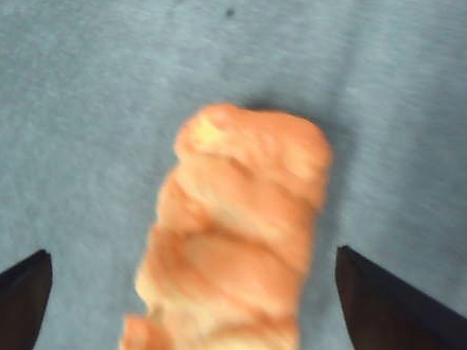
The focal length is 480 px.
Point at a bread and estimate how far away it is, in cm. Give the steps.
Position in the image: (227, 262)
Edge pixels: (146, 247), (307, 275)
Apparent size = sqrt((307 - 146)^2 + (275 - 247)^2) = 163 px
Actual size: about 5.5 cm
Distance from the camera = focal length * actual size / apparent size = 480 * 5.5 / 163 = 16.2 cm
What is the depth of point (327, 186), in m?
0.19
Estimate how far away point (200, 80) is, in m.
0.21
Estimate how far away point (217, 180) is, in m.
0.16
